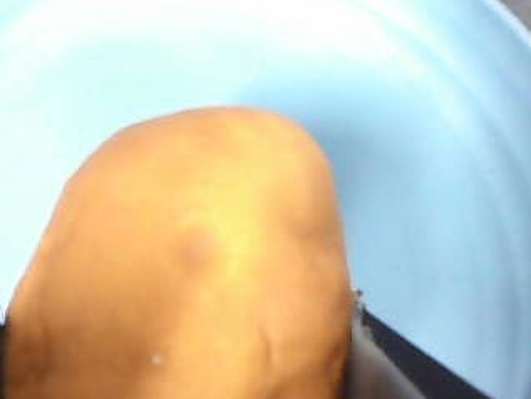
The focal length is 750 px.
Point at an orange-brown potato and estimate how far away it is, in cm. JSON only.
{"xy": [176, 349], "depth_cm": 10.0}
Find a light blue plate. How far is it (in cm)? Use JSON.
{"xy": [101, 12], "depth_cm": 20.4}
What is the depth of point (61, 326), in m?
0.108
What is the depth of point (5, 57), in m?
0.204
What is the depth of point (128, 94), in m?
0.201
